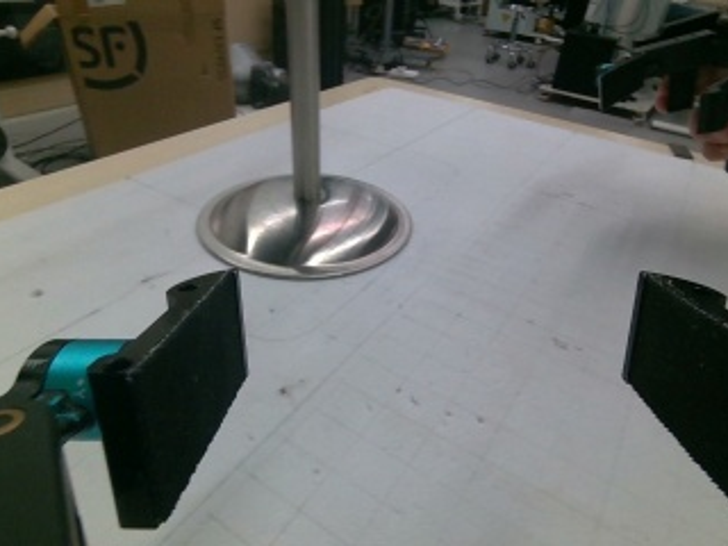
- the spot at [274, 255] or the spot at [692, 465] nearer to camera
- The spot at [692, 465].
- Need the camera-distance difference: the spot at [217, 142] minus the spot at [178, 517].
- 11.5 inches.
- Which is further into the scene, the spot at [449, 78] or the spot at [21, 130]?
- The spot at [449, 78].
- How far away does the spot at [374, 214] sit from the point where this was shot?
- 14.2 inches.
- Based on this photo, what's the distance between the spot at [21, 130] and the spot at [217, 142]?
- 84.6 inches.
